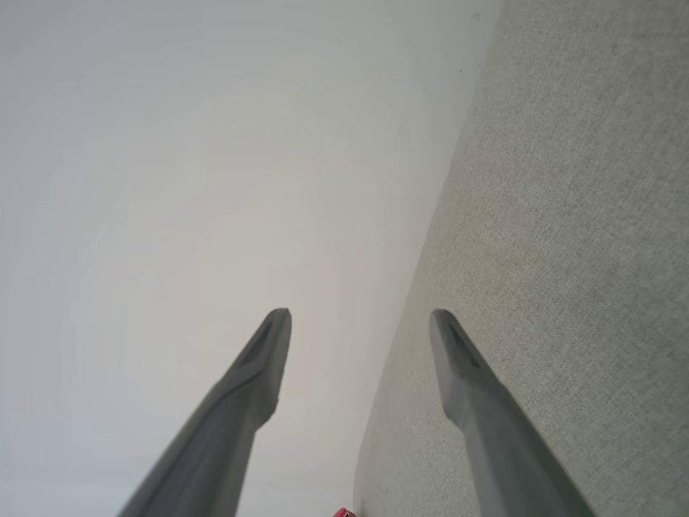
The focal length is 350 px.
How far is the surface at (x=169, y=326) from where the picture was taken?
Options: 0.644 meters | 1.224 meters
0.644 meters
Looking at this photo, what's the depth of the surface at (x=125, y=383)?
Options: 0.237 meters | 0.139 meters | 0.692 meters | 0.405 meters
0.692 meters
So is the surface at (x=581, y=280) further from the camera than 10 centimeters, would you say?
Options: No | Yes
Yes
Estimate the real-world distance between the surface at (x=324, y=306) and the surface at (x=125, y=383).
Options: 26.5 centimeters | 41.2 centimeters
41.2 centimeters
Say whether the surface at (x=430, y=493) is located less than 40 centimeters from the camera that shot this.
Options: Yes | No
Yes
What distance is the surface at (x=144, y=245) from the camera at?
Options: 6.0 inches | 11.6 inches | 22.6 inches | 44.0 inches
22.6 inches
